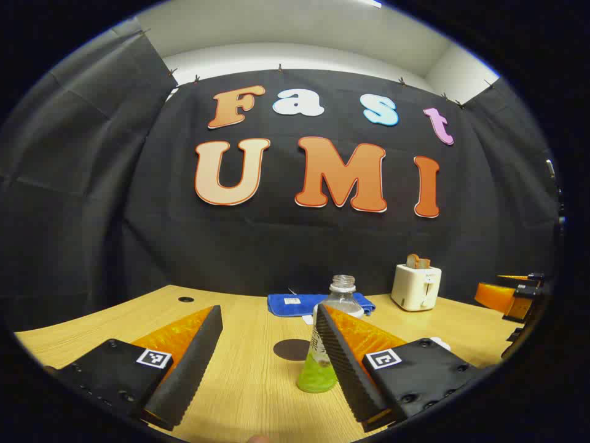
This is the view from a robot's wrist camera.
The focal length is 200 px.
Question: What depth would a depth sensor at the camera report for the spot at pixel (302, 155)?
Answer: The camera is 77.3 cm from the spot at pixel (302, 155).

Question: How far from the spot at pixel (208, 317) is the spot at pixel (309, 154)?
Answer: 77.0 cm

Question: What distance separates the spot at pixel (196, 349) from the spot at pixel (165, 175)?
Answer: I'd say 90.1 cm.

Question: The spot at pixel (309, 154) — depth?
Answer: The depth is 76.5 cm.

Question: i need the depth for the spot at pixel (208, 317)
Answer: The depth is 10.8 cm.

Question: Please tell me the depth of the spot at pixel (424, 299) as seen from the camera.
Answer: About 52.0 cm.

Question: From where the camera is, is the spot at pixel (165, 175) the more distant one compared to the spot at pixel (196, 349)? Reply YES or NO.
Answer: YES

